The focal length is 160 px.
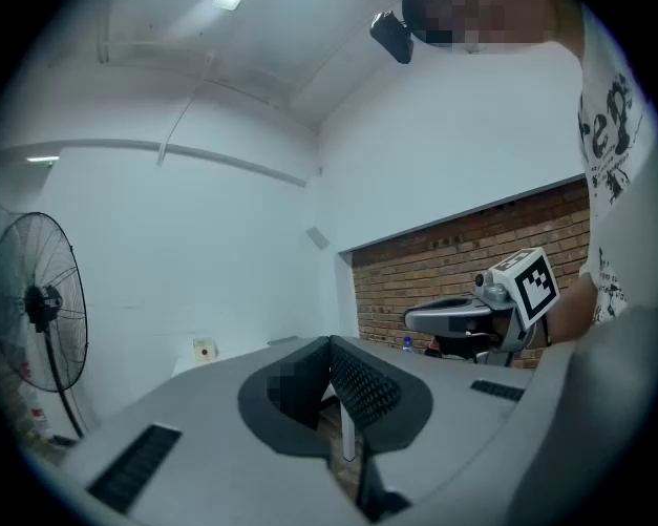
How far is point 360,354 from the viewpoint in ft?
0.261

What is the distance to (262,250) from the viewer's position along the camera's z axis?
1.177m

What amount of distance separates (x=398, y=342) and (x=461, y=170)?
131.8cm

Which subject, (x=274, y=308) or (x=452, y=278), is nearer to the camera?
(x=452, y=278)

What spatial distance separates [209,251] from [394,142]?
64.06 inches

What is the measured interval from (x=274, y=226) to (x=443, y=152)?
1390 mm

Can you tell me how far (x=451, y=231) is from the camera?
898 mm

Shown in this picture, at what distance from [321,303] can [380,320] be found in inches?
21.43

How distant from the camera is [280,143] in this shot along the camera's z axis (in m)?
1.373

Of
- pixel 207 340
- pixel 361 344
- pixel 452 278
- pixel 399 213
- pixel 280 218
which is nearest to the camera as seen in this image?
pixel 361 344

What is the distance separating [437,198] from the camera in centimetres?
86.6

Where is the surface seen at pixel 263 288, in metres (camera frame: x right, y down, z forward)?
(-0.487, 0.190, 1.134)

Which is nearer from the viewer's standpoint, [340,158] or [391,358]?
[391,358]

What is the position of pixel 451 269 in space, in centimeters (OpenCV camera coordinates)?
(81.3, 4.4, 89.7)

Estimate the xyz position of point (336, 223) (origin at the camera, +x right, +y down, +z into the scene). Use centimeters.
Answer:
(6.9, -37.5, 145.7)

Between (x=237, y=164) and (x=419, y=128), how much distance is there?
1.504 m

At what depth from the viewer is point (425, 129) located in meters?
0.863

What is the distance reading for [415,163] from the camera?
3.120 ft

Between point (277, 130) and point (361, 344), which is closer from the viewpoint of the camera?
point (361, 344)

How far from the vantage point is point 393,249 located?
4.007 ft

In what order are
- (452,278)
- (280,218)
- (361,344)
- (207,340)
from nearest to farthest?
(361,344), (207,340), (452,278), (280,218)

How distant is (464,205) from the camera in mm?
749

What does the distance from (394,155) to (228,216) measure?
1.362m
